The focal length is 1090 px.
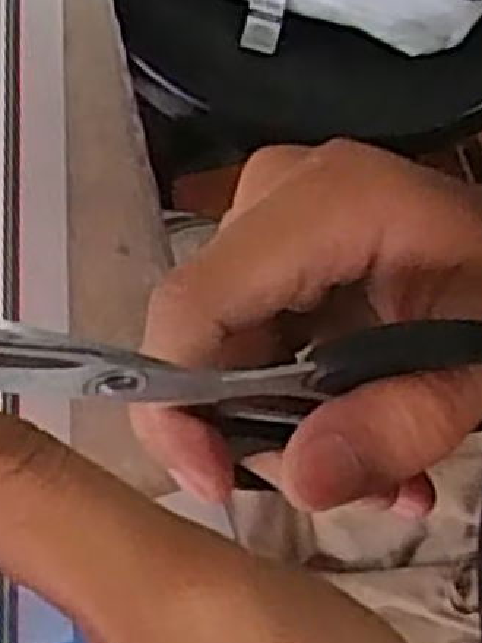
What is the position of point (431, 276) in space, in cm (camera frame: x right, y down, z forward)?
(4.0, -0.9, 23.2)

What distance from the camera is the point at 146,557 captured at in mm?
150

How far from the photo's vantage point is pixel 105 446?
0.971 ft

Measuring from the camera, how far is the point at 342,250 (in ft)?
0.735

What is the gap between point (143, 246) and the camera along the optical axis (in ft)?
1.066

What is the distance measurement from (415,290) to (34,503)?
11.0 cm

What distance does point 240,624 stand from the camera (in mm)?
150

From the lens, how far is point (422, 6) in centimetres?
78.3

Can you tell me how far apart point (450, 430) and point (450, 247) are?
1.70 inches

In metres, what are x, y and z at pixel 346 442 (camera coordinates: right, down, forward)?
(0.020, 0.023, 0.205)

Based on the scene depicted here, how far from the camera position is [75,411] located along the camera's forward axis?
29.9 centimetres

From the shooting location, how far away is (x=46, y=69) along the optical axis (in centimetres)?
34.7

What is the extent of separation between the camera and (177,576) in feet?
0.492

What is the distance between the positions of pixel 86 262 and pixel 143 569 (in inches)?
7.14

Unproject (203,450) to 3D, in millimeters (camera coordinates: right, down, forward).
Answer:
(-7, 26, 215)
